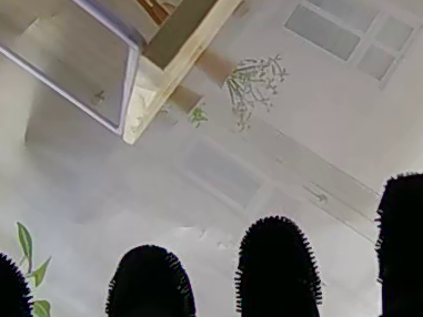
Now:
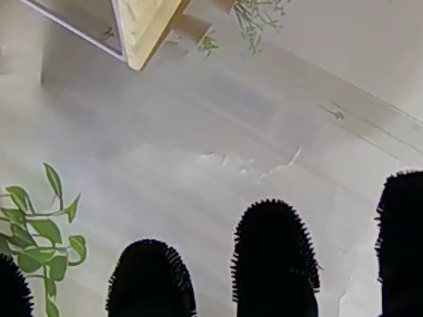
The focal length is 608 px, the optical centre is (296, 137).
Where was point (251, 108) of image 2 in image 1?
[234, 183]
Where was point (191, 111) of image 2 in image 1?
[173, 181]
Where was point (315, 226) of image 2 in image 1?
hidden
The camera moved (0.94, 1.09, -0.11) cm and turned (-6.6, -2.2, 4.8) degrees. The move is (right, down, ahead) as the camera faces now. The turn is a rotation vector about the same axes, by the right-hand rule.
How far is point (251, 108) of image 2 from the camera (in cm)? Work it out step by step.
Match in image 1: (234, 183)
Lens distortion: small
Without the rotation = (234, 183) rotated by (6.6, 2.2, -4.8) degrees = (259, 117)
Disparity in y = 117 − 108 = 9 px, too small to triangulate
Estimated depth ≈ 71.6 cm
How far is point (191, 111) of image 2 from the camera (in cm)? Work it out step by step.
Match in image 1: (173, 181)
Lens distortion: small
Without the rotation = (173, 181) rotated by (6.6, 2.2, -4.8) degrees = (199, 120)
Disparity in y = 120 − 111 = 9 px, too small to triangulate
Estimated depth ≈ 71.7 cm
